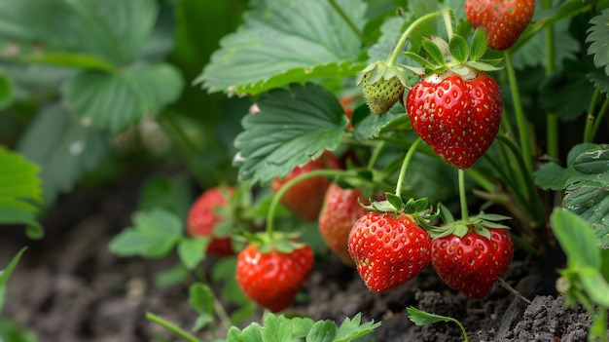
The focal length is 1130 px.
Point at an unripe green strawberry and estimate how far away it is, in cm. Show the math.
Location: (382, 94)
Endpoints: (364, 96), (404, 88)
Size in the image = sqrt((404 - 364)^2 + (96 - 88)^2) = 41 px
Actual size: about 1.3 cm
Distance = focal length * actual size / size in the image = 1130 * 1.3 / 41 = 35.8 cm
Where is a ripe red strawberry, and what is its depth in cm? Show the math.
Location: (456, 115)
Endpoints: (414, 85), (492, 140)
Size in the image = sqrt((492 - 414)^2 + (140 - 85)^2) = 95 px
Actual size: about 3.1 cm
Distance = focal length * actual size / size in the image = 1130 * 3.1 / 95 = 36.9 cm
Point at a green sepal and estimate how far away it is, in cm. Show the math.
Location: (483, 66)
Endpoints: (466, 63), (501, 68)
Size in the image = sqrt((501 - 466)^2 + (68 - 63)^2) = 35 px
Actual size: about 1.1 cm
Distance = focal length * actual size / size in the image = 1130 * 1.1 / 35 = 35.5 cm
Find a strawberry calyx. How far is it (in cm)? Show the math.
Location: (453, 57)
Endpoints: (404, 65), (501, 58)
Size in the image = sqrt((501 - 404)^2 + (65 - 58)^2) = 97 px
Actual size: about 3.2 cm
Distance = focal length * actual size / size in the image = 1130 * 3.2 / 97 = 37.3 cm
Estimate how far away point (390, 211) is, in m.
0.379
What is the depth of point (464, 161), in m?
0.373
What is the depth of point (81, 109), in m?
0.590
